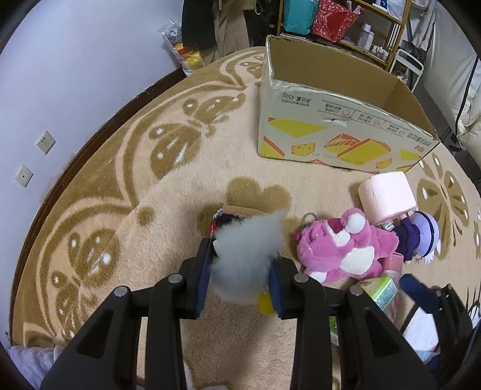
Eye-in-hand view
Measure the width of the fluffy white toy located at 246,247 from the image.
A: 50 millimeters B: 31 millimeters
B
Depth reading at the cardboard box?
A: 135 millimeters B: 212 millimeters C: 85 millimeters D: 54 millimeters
A
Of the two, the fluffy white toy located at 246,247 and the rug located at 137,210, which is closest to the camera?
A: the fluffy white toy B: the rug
A
